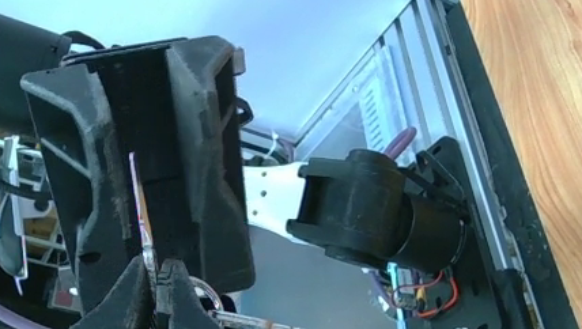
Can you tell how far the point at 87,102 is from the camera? 143 millimeters
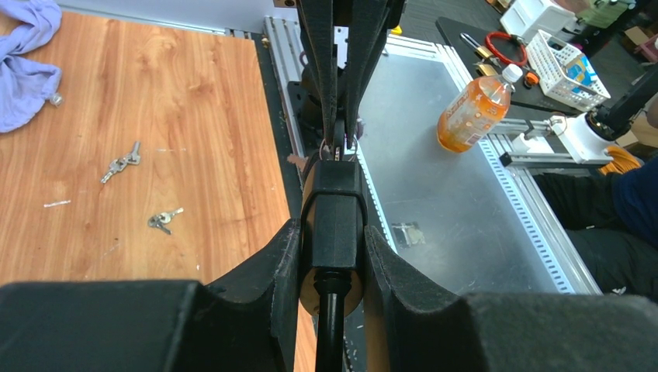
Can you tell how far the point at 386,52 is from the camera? 870 millimeters
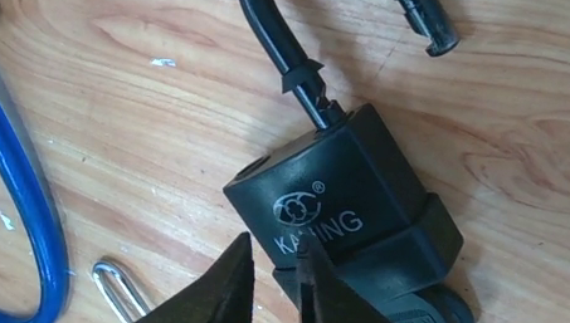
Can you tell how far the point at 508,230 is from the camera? 150 millimeters
